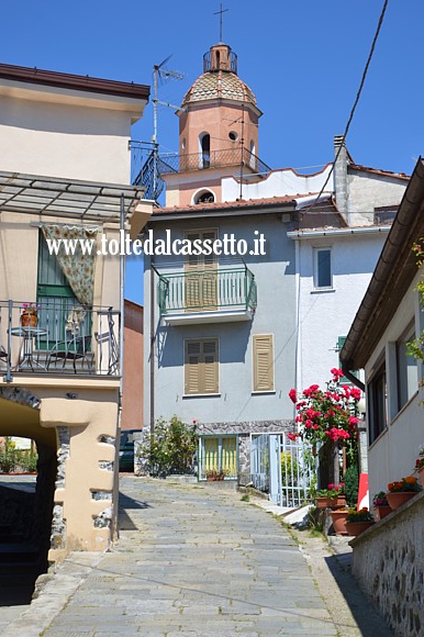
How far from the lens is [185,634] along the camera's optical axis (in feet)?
34.6

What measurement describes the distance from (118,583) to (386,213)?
2244 cm

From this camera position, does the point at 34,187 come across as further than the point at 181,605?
Yes

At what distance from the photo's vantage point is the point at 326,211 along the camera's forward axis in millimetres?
31951

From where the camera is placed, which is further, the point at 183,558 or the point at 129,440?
the point at 129,440

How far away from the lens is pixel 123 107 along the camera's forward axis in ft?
59.1

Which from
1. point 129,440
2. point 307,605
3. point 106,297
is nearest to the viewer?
point 307,605

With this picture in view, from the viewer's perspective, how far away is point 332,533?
1680cm

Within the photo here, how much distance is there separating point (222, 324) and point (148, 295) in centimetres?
247

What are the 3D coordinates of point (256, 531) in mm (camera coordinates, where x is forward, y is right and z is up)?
(17666, 747, -3567)

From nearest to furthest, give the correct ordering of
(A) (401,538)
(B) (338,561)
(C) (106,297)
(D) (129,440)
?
(A) (401,538)
(B) (338,561)
(C) (106,297)
(D) (129,440)

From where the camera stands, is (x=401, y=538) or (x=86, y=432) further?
(x=86, y=432)

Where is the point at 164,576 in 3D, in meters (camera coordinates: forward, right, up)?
(13.68, -0.62, -3.35)

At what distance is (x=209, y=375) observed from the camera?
30.5m

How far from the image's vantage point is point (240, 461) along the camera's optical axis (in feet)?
94.7

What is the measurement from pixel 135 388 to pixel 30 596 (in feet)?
73.5

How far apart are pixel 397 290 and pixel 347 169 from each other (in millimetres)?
23312

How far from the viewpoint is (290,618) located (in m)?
11.2

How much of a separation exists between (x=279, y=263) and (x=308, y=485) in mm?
10433

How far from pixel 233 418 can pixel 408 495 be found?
2024cm

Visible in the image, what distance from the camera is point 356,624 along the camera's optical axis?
10905 millimetres

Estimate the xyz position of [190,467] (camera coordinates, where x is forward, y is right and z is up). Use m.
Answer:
(29.06, -0.59, -4.11)

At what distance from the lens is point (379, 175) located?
34.7 metres
